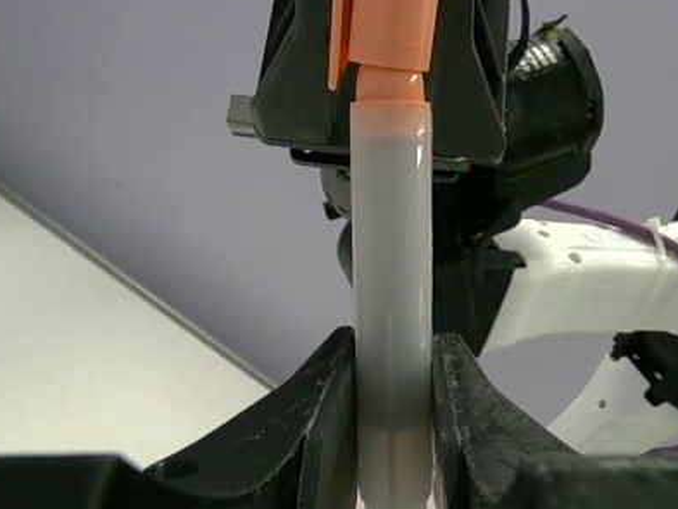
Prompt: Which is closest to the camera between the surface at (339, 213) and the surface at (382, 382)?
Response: The surface at (382, 382)

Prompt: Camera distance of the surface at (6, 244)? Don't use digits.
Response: Seventy-five centimetres

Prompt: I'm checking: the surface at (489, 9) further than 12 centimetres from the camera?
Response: Yep

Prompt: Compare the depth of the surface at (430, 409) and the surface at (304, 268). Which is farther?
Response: The surface at (304, 268)

